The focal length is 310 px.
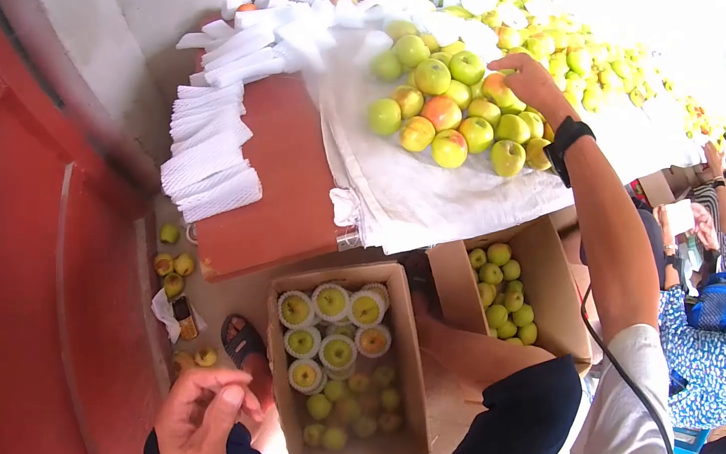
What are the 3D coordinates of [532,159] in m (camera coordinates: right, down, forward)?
(0.309, -0.128, 0.494)

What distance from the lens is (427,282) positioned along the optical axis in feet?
2.572

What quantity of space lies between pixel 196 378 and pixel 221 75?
18.24 inches

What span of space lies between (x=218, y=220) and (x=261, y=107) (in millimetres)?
238

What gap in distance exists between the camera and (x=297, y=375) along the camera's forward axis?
0.623m

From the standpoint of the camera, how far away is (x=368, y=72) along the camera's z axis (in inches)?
21.01

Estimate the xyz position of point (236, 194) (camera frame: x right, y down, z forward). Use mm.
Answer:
(-182, -49, 418)

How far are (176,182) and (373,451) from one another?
0.651m

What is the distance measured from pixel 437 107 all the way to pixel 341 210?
24.2 cm

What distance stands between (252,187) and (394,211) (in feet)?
0.674

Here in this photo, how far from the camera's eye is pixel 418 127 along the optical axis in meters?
0.458

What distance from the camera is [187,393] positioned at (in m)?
0.184

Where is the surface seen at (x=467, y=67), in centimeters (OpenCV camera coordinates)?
(18.5, -28.8, 47.7)

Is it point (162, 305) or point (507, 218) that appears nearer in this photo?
point (507, 218)

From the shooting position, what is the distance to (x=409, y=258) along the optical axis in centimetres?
82.4

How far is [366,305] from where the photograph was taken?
2.128ft

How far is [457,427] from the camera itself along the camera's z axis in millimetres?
696

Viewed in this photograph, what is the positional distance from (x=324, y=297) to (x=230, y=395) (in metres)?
0.448

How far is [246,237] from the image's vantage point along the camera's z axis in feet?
1.379
